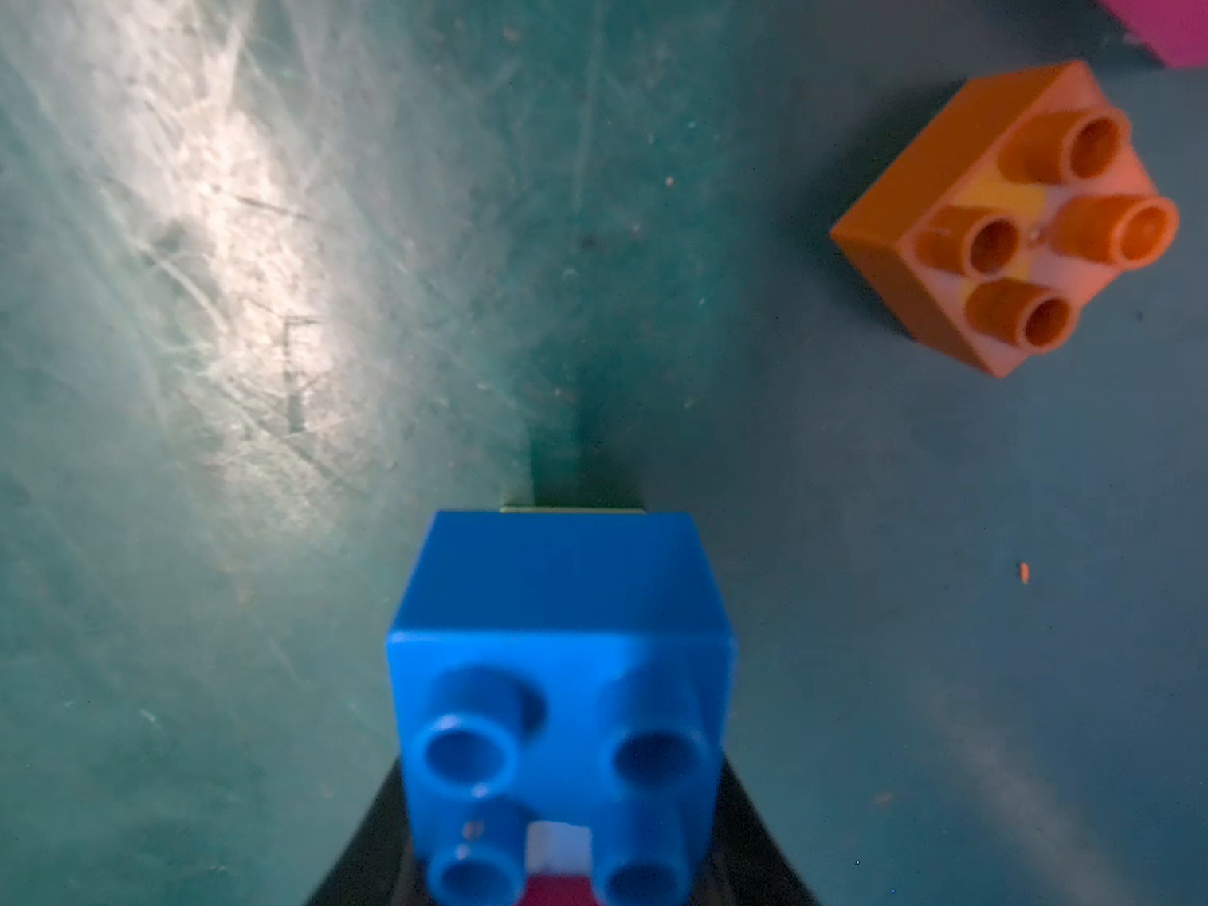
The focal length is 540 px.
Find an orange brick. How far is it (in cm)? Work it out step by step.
Location: (1017, 205)
Endpoints: (929, 122), (1089, 300)
Span in the image = √((1089 − 929)² + (300 − 122)²) = 239 px
True span ≈ 3.7 cm
Depth = focal length × true span / span in the image = 540 × 3.7 / 239 = 8.4 cm
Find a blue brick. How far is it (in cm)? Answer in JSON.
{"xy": [560, 636], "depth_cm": 6.2}
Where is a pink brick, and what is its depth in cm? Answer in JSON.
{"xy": [1177, 2], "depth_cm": 8.0}
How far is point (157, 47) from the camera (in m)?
0.08
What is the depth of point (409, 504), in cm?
10.9
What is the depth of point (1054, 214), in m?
0.08
